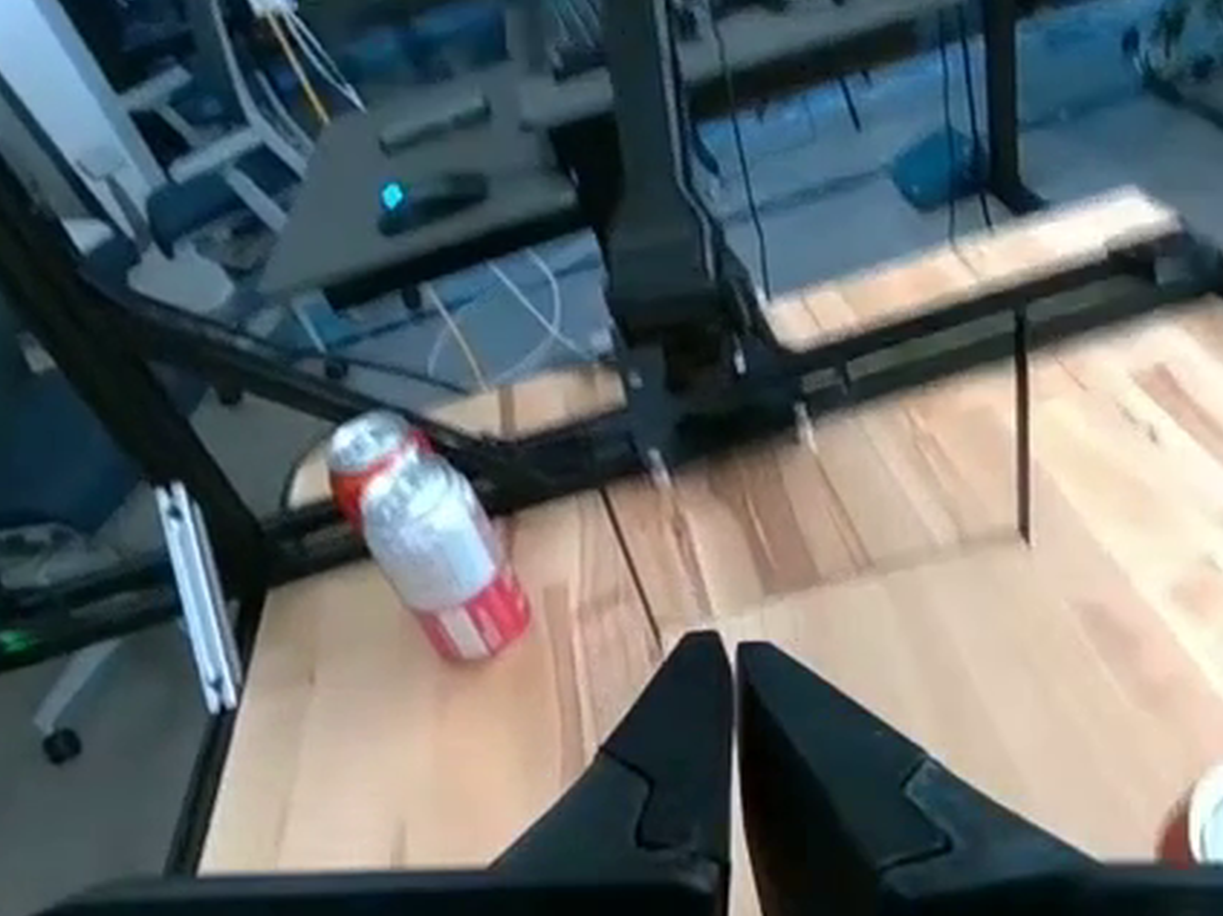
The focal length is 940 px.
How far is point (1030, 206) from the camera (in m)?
2.652
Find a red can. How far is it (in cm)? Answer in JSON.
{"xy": [429, 536], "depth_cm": 51.8}
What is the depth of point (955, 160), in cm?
282.8
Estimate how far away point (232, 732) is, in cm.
60.0
